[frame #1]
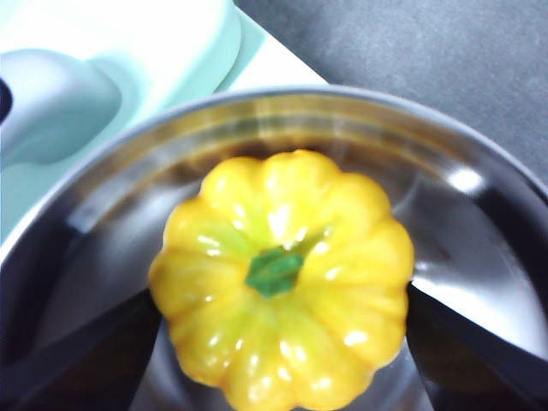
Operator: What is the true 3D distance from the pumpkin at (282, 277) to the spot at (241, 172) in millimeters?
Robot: 34 millimeters
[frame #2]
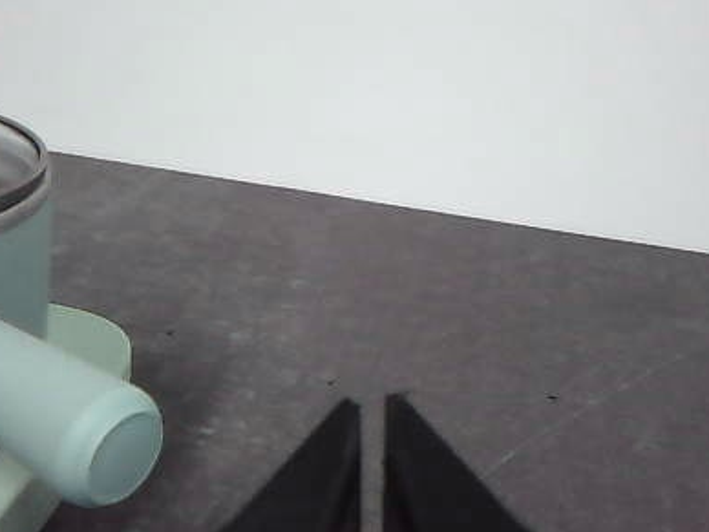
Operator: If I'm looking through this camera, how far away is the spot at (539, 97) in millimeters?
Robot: 697 millimeters
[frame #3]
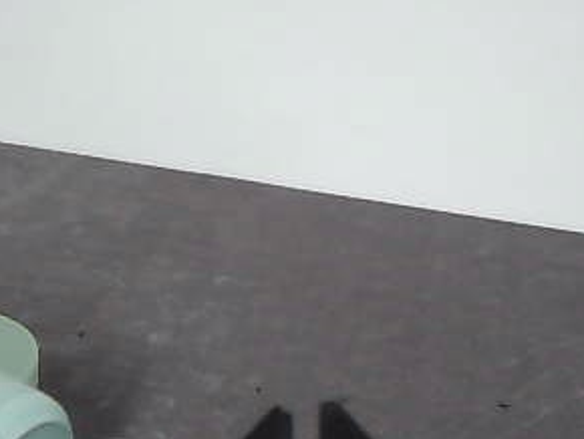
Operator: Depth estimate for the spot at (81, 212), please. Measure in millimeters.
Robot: 652 millimeters
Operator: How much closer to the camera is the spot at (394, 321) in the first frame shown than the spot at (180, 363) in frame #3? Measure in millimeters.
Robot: 373 millimeters
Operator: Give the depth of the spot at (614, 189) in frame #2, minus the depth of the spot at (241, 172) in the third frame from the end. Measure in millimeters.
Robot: 603 millimeters
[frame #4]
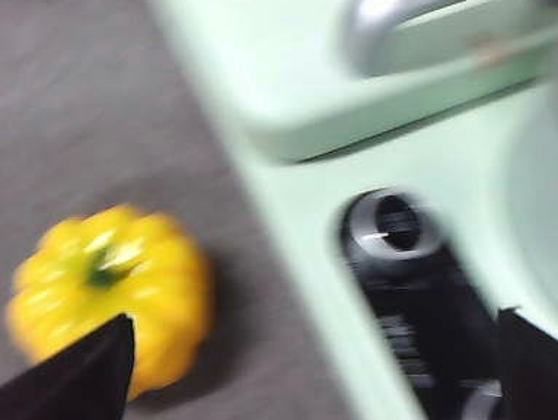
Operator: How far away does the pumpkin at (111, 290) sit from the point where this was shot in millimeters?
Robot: 276 millimeters
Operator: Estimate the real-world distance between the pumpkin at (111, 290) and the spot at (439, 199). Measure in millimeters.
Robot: 147 millimeters
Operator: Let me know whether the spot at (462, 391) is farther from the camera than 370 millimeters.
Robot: no
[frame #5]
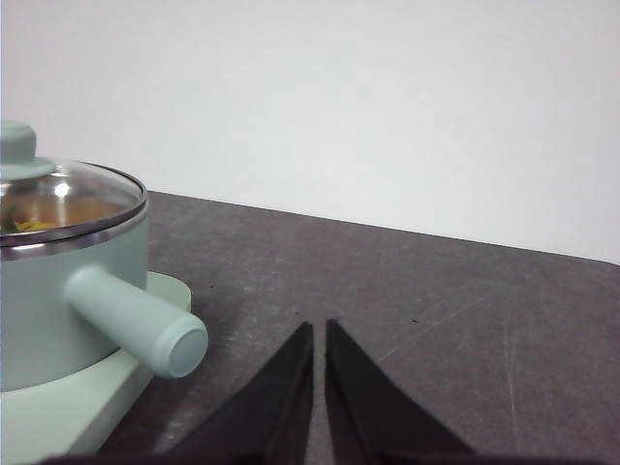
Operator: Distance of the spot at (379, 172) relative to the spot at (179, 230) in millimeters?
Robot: 327 millimeters
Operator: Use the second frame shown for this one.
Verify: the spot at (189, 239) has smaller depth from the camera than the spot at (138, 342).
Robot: no
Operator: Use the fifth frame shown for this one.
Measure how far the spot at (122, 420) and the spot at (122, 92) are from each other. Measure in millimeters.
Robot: 592 millimeters
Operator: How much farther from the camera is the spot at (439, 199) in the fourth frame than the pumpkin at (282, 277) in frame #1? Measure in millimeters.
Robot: 187 millimeters
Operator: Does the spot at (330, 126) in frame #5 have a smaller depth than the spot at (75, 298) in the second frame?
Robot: no
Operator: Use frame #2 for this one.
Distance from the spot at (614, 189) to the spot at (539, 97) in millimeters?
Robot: 106 millimeters
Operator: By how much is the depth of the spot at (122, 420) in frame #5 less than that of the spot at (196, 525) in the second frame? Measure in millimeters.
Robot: 48 millimeters
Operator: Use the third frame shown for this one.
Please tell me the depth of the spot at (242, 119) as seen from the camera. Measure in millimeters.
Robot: 748 millimeters
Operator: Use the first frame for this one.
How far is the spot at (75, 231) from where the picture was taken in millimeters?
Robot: 118 millimeters
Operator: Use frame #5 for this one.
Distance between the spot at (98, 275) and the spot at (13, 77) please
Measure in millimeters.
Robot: 704 millimeters
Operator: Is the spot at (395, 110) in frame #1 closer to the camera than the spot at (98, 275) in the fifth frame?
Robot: yes
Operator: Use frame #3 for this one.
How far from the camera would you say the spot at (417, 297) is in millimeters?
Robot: 586 millimeters
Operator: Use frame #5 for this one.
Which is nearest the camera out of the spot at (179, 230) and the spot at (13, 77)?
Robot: the spot at (179, 230)
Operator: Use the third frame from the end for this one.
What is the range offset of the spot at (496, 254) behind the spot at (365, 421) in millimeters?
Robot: 229 millimeters
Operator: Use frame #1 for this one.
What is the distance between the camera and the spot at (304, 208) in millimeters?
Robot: 112 millimeters
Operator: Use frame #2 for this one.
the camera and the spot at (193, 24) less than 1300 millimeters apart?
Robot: yes
